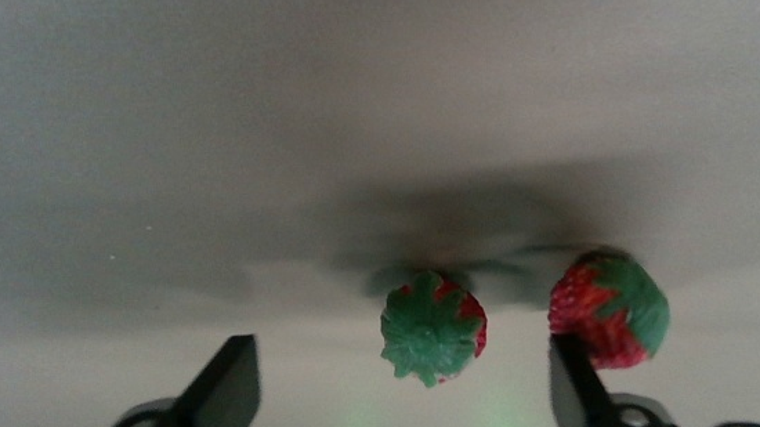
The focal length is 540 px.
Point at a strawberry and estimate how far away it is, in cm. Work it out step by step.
Pixel: (607, 301)
Opposite edges: (565, 273), (657, 348)
Span in the image = √((657 - 565)² + (348 - 273)²) = 119 px
True span ≈ 3.2 cm
Depth = focal length × true span / span in the image = 540 × 3.2 / 119 = 14.5 cm
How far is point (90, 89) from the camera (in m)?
0.119
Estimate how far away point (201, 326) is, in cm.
19.0
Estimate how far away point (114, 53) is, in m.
0.112
